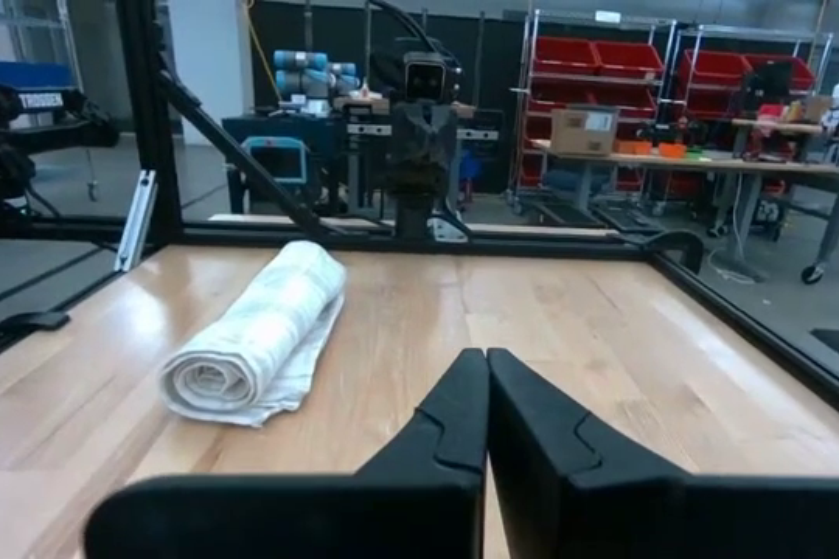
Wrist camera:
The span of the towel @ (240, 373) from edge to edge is 0.1 m.
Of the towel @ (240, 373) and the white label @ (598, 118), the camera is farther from the white label.
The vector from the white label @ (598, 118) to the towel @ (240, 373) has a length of 2.8 m.
